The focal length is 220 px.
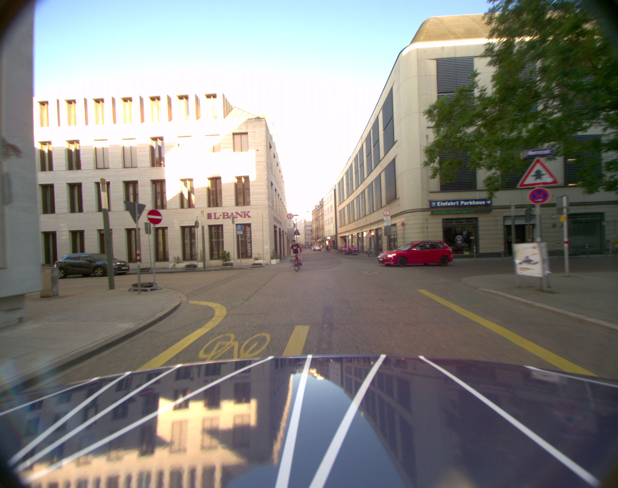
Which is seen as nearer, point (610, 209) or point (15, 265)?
point (15, 265)

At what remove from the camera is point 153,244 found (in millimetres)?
18824

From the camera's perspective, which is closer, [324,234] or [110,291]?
[110,291]

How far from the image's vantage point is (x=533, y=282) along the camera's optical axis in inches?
257

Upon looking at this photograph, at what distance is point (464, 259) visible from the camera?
15587 millimetres

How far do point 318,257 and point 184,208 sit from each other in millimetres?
13733

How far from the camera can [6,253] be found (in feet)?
13.6

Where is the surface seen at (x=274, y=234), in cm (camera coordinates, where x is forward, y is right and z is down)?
(2039, -339, -113)

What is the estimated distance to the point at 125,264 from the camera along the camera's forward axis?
1547cm

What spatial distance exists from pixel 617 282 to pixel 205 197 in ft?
71.5

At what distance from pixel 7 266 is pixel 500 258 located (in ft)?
73.5

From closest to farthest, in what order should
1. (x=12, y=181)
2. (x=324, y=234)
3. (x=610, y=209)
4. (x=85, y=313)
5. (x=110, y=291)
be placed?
1. (x=12, y=181)
2. (x=85, y=313)
3. (x=110, y=291)
4. (x=610, y=209)
5. (x=324, y=234)

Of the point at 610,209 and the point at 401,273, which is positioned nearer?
the point at 401,273

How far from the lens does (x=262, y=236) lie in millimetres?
18322

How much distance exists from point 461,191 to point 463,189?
0.75 feet

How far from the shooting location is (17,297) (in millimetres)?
4268

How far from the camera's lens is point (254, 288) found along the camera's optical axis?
841 centimetres

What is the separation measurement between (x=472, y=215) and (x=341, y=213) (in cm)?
3451

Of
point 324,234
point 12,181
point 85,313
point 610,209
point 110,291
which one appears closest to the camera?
point 12,181

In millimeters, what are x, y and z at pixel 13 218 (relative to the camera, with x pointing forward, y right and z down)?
(4243, -5796, -540)

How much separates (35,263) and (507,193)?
26.1 metres

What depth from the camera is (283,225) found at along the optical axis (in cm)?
2812

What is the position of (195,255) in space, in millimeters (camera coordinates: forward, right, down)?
(20597, -10928, 811)
